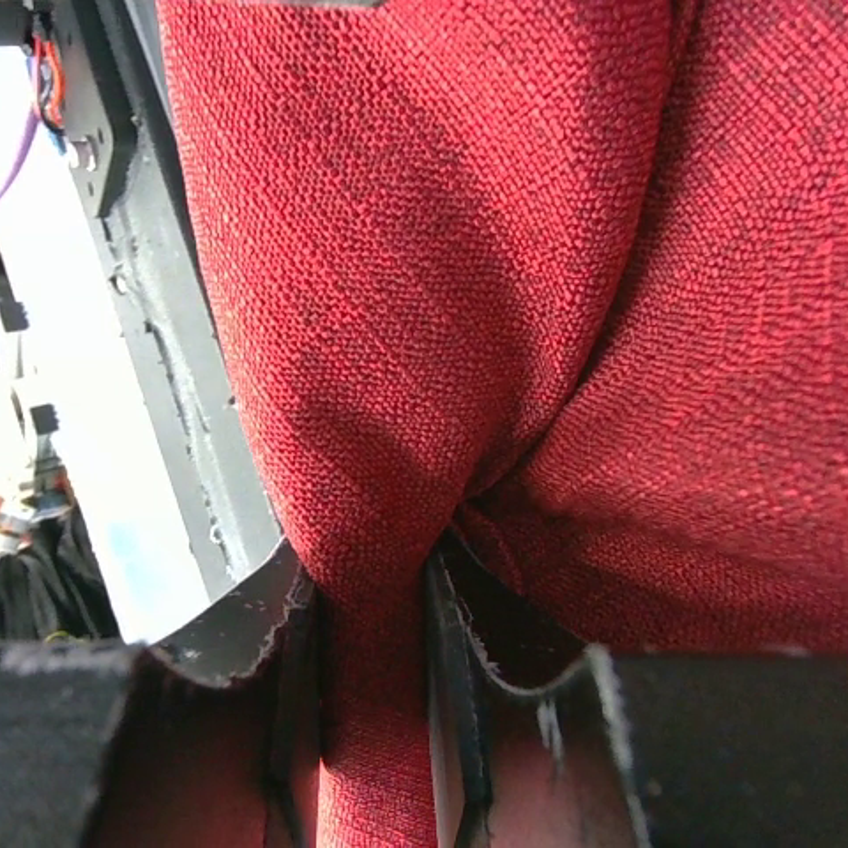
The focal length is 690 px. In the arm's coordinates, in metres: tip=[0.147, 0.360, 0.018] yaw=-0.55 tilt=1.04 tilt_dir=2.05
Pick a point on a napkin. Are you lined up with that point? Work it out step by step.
Napkin: at (431, 214)
Spot straight below the gripper: (388, 518)
Error right in the picture ≈ 0.035 m
Error up in the picture ≈ 0.067 m
Picture right, in the arm's axes = (cos(yaw), sin(yaw)) = (cos(-0.55), sin(-0.55)) = (0.853, -0.523)
Picture up, in the arm's axes = (-sin(yaw), cos(yaw)) = (0.523, 0.853)
Move = error right × picture right + error up × picture up = 0.035 × (0.853, -0.523) + 0.067 × (0.523, 0.853) = (0.065, 0.039) m
Goal = tip + move = (0.147, 0.360) + (0.065, 0.039) = (0.212, 0.399) m
Distance to move = √(0.065² + 0.039²) = 0.076 m
Lined up (within 0.02 m)? 0.076 ≥ 0.02, so no
